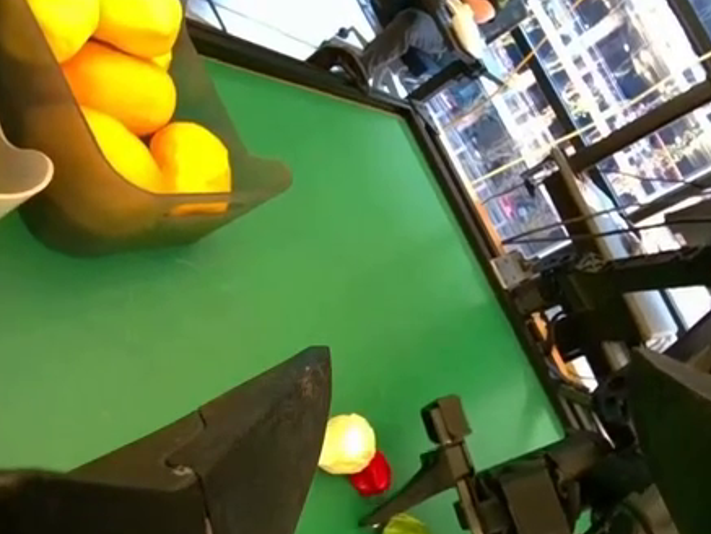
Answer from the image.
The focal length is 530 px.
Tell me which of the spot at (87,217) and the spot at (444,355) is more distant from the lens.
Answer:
the spot at (444,355)
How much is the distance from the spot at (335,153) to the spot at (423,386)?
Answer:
roughly 27.5 cm
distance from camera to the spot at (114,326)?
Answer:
roughly 30.7 cm
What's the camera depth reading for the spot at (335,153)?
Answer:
roughly 60.1 cm
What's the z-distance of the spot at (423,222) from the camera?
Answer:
roughly 70.2 cm
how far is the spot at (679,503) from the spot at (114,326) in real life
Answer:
roughly 29.4 cm
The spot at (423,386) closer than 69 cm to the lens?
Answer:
yes
